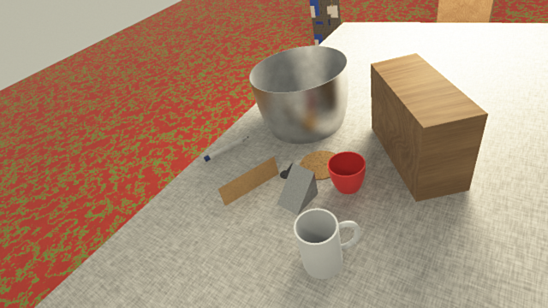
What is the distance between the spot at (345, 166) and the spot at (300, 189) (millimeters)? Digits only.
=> 115
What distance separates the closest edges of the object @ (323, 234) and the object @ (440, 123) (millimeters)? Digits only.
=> 151
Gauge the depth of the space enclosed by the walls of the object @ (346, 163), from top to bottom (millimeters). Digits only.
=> 63
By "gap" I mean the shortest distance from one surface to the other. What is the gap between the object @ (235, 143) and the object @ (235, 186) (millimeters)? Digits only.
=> 164
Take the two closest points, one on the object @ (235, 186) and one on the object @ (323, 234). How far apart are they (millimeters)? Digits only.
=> 210
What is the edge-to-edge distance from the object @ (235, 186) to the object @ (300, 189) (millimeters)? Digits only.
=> 60
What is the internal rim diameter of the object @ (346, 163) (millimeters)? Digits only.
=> 71
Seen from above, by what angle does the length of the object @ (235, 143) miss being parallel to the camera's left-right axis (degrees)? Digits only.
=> 31
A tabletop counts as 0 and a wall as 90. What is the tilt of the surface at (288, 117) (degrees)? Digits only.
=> 86
